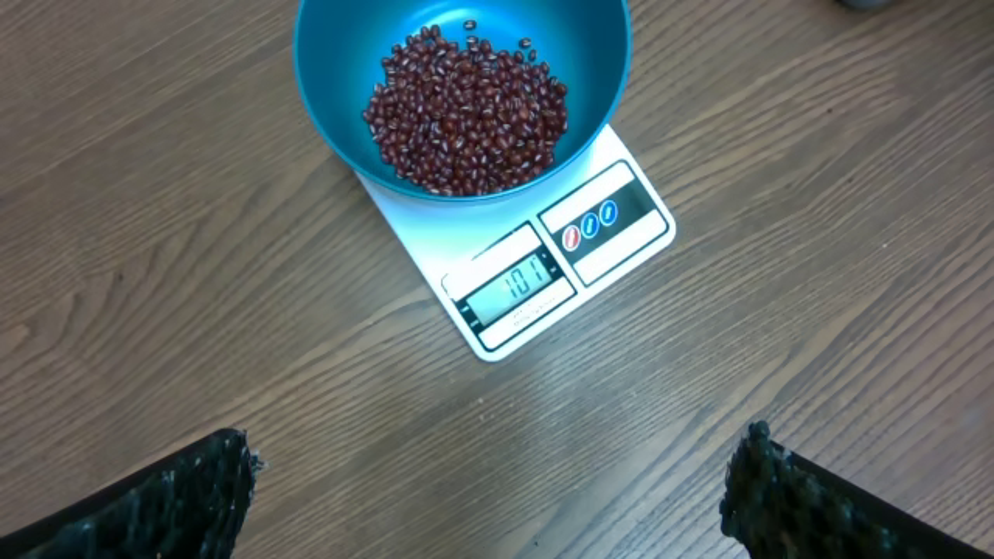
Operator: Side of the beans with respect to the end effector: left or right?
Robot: left
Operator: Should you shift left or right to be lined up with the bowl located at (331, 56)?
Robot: left
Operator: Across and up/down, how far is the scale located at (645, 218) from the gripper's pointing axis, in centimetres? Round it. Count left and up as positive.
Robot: -9, -3
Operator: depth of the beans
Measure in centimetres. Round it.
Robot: 29
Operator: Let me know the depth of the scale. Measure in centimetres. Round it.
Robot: 32
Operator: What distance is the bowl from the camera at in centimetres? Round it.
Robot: 27
